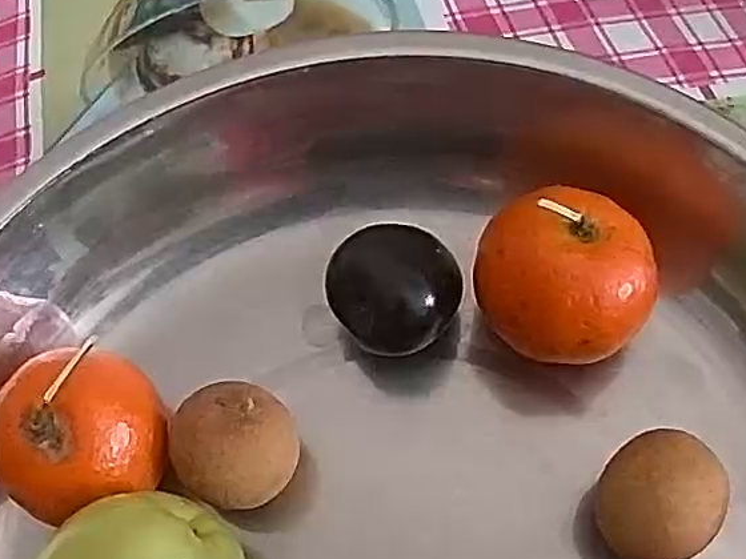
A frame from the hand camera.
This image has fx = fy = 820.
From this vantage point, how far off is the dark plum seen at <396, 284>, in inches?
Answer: The estimated depth of the dark plum seen at <396, 284> from the camera is 6.1 inches.
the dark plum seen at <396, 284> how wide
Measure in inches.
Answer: A grasp on the dark plum seen at <396, 284> requires a jaw opening of about 1.0 inches.
